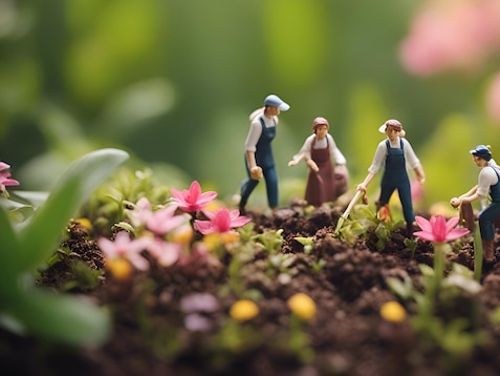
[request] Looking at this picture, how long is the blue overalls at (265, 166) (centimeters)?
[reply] about 1.8cm
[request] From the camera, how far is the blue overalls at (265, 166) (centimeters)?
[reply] about 23.7cm
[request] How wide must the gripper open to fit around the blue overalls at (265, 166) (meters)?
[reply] about 0.006m
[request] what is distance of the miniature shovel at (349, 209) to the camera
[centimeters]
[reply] about 22.1cm
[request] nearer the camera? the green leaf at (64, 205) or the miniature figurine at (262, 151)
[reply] the green leaf
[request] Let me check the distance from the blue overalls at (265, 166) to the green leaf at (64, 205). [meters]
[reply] about 0.059m
